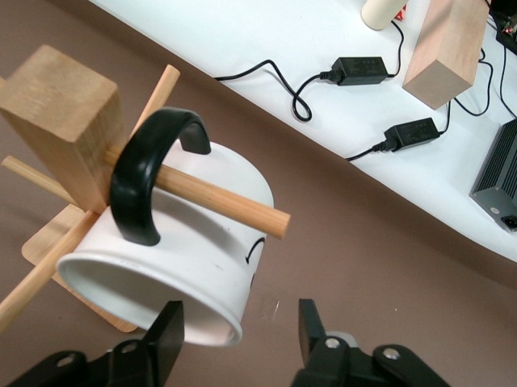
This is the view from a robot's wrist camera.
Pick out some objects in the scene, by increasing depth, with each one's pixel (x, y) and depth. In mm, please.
wooden block: [69, 114]; 95 mm
wooden mug rack: [69, 114]; 95 mm
white mug: [207, 260]; 134 mm
wooden block: [34, 249]; 358 mm
wooden block: [443, 64]; 588 mm
black power adapter: [406, 135]; 589 mm
black power adapter: [350, 71]; 589 mm
gray metal power supply: [494, 189]; 598 mm

